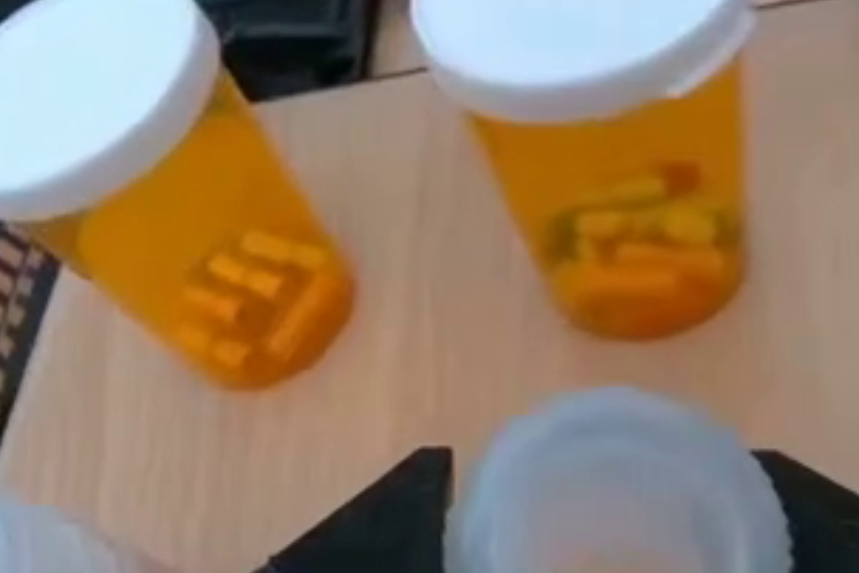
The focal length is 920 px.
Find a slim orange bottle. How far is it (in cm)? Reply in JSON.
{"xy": [100, 148], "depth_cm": 12.6}
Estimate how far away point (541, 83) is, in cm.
11.1
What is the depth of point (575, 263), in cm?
15.0
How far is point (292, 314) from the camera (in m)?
0.170
